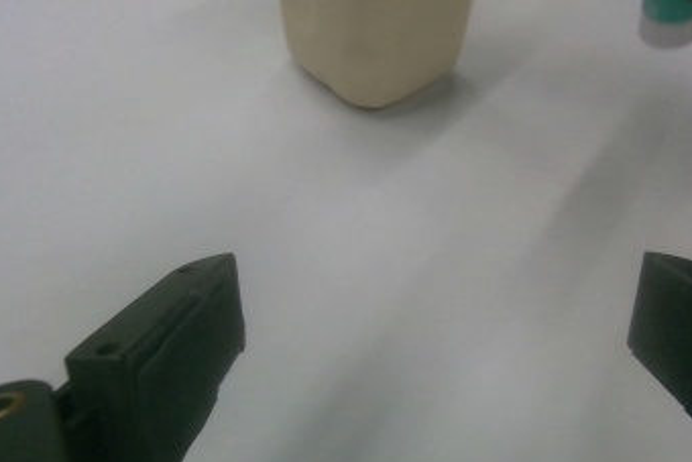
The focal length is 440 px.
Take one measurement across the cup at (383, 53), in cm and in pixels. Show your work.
Actual size: about 9.2 cm
Edge pixels: (292, 53), (458, 53)
Size in pixels = 458 - 292 = 166 px
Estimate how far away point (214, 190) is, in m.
0.201
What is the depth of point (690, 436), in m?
0.158
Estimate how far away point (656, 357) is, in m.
0.086
